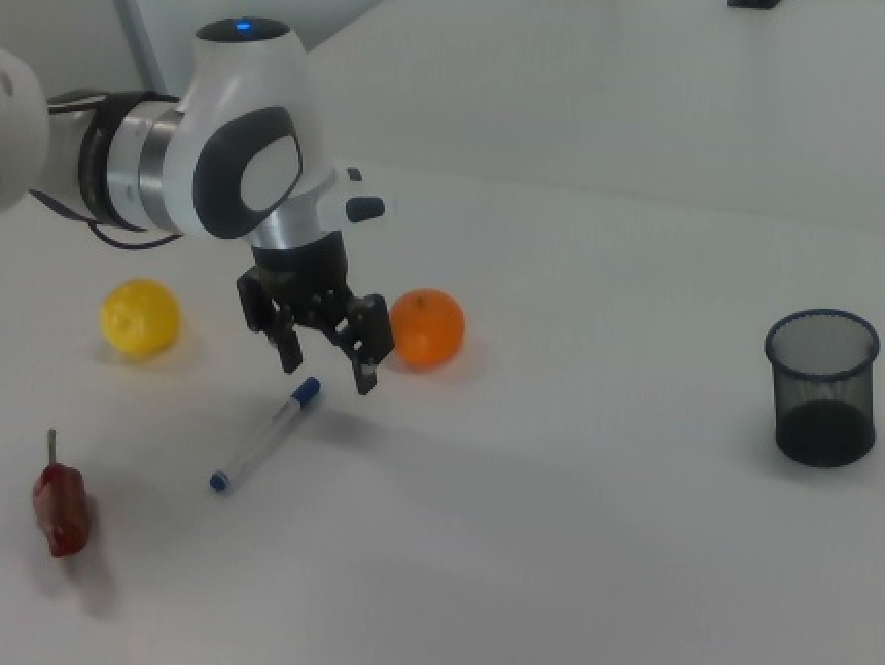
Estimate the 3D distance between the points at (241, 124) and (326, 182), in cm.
12.3
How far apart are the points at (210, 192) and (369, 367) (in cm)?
28.3
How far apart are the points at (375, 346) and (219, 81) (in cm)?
28.0
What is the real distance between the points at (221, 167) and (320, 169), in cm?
13.0
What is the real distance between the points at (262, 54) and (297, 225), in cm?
14.8
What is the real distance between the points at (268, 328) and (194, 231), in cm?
24.5
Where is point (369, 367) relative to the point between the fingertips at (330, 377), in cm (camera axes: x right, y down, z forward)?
4.2, -1.3, -3.5
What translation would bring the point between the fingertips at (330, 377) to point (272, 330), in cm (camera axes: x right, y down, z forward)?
-4.8, -4.5, -2.2
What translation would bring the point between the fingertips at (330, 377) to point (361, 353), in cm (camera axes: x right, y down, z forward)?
3.8, -2.7, -5.3
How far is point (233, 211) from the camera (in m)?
0.90
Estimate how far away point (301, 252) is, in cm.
102.7
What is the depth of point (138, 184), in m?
0.89
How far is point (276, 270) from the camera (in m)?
1.03
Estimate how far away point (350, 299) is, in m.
1.07
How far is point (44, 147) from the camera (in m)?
0.71
